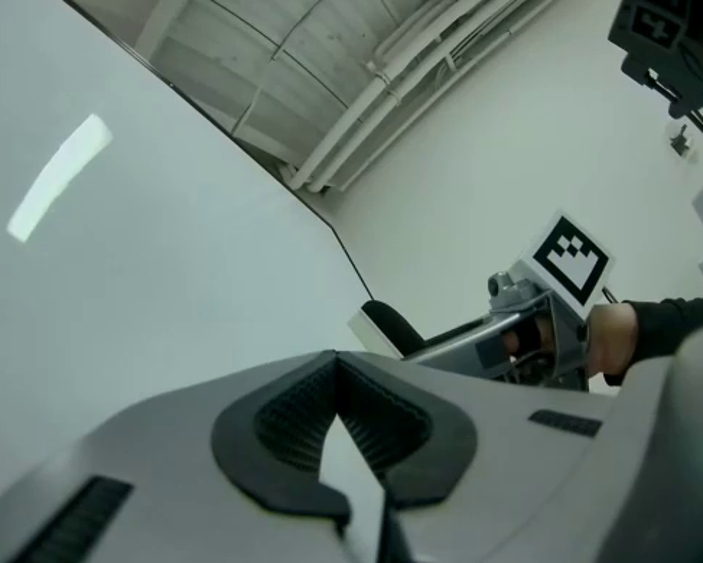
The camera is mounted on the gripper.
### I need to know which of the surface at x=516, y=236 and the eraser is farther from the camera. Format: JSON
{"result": "surface at x=516, y=236"}

